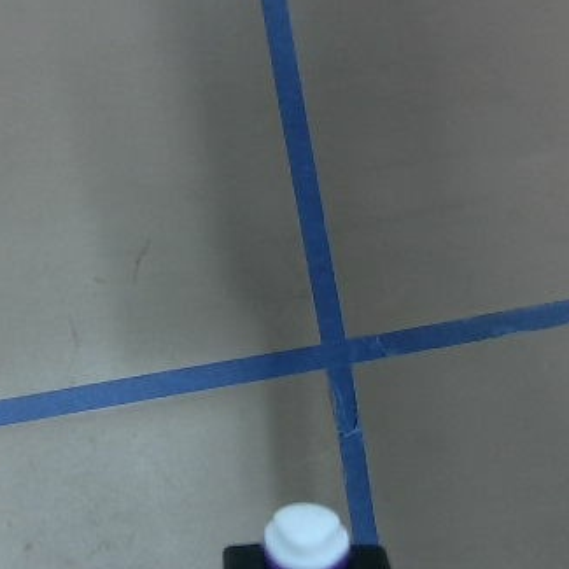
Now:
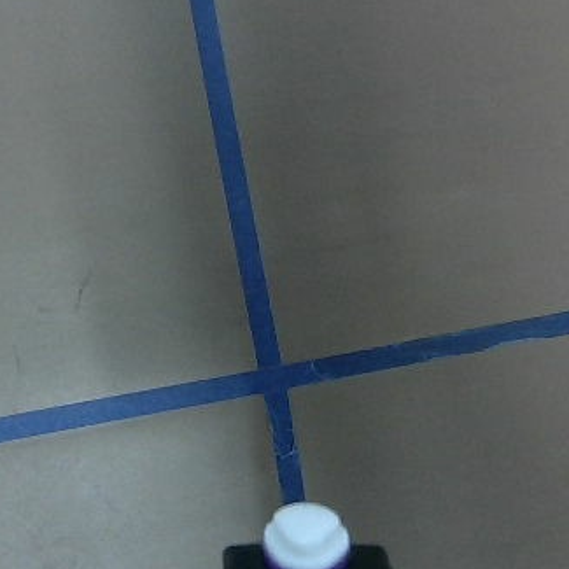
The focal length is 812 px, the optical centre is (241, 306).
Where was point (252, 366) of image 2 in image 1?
[315, 340]
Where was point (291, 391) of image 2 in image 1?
[355, 366]
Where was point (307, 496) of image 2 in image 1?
[369, 476]
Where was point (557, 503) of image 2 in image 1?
out of view
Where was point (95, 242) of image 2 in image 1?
[152, 210]
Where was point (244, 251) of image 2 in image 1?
[307, 220]
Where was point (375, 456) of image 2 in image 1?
[442, 435]
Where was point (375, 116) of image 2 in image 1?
[448, 76]
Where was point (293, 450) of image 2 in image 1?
[356, 428]
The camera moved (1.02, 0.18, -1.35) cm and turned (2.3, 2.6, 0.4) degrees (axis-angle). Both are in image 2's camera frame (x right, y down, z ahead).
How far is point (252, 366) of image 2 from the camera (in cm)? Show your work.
Same point in image 1: (315, 340)
Lens distortion: small
Corrected for the turn = (315, 340) rotated by (-2.3, -2.6, -0.4) degrees = (278, 372)
Shift in x = 278 - 252 = 26 px
Pixels from centre = 278 - 241 = 37 px
Depth = (focal length * move right - pixels from centre * move ahead) / shift = (812 * 1.02 - 37 * (-1.35)) / 26 = (828.24 - (-49.95)) / 26 = 878.19 / 26 = 33.8 cm
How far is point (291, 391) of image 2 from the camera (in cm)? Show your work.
Same point in image 1: (355, 366)
Lens distortion: small
Corrected for the turn = (355, 366) rotated by (-2.3, -2.6, -0.4) degrees = (319, 398)
Shift in x = 319 - 291 = 28 px
Pixels from centre = 319 - 241 = 78 px
Depth = (focal length * move right - pixels from centre * move ahead) / shift = (812 * 1.02 - 78 * (-1.35)) / 28 = (828.24 - (-105.3)) / 28 = 933.54 / 28 = 33.3 cm
